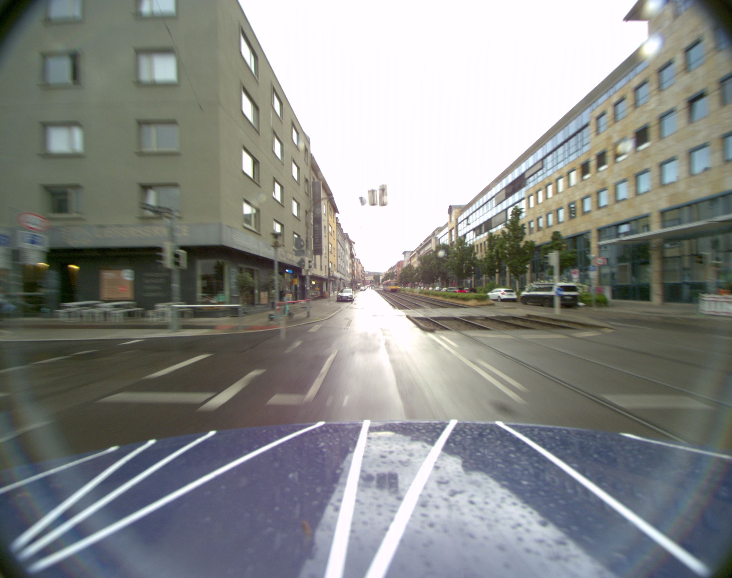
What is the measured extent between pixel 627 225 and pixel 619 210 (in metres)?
3.59

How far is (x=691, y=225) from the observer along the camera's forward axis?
14.5 m

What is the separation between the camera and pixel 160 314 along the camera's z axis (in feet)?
40.3

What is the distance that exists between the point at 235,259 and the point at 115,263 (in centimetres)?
525

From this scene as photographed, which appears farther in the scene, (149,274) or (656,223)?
(656,223)

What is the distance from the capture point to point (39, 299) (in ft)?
50.1

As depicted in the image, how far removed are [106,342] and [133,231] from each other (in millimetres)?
6491

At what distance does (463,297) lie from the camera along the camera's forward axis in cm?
2489

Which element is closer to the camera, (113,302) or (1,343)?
(1,343)

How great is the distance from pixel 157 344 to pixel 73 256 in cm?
960

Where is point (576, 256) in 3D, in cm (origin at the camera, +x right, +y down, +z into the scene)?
(1825, -310, 2244)

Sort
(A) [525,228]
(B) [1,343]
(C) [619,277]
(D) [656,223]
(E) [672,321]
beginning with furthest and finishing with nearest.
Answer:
(A) [525,228], (C) [619,277], (D) [656,223], (E) [672,321], (B) [1,343]

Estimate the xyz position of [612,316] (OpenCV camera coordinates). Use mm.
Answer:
(13366, 1319, 14007)

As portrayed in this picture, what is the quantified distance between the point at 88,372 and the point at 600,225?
32568 millimetres

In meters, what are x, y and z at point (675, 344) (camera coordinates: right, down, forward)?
(7.87, 1.34, 6.57)

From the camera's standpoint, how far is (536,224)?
31495mm

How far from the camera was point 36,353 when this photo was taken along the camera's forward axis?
6629 mm

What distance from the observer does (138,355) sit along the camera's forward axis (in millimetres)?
6538

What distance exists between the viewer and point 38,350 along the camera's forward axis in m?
7.00

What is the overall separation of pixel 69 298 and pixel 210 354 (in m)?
12.7

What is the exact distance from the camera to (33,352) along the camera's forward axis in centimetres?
676

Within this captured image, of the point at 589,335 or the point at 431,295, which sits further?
the point at 431,295

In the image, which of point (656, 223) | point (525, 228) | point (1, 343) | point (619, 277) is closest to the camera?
point (1, 343)
